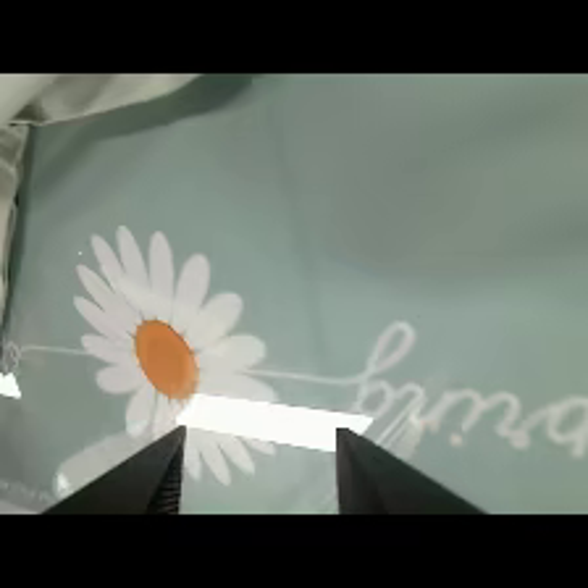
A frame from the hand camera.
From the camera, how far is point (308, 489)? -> 257mm
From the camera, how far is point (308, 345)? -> 226mm
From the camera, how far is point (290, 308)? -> 225mm
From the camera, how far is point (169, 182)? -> 238mm
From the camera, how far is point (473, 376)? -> 191mm
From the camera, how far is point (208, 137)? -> 218mm
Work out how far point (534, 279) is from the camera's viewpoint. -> 169mm
